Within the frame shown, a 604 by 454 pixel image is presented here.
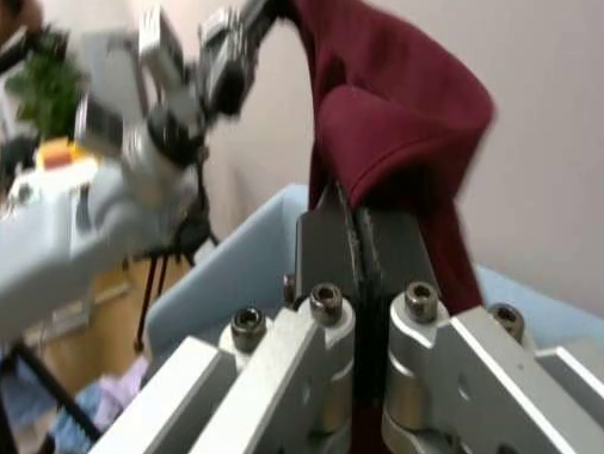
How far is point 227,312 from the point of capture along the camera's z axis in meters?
1.562

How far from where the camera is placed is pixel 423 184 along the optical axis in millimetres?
132

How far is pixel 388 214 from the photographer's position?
12.1 cm

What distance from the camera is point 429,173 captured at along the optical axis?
131 mm
